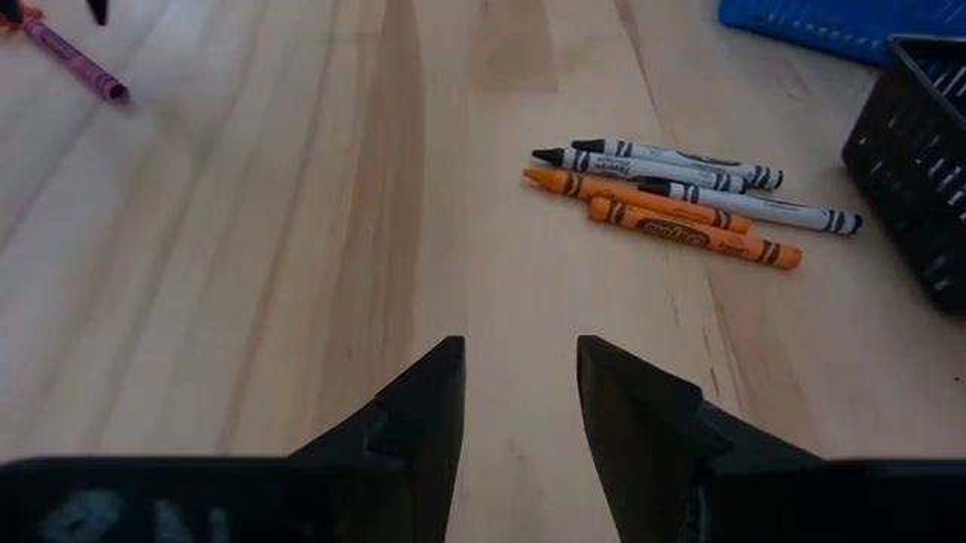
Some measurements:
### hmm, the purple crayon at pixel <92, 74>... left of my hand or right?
Looks like left.

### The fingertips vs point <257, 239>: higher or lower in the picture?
The fingertips are lower in the picture.

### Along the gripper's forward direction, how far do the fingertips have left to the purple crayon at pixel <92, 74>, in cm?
Approximately 14.3 cm.

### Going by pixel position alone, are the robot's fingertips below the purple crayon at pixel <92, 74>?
Yes.

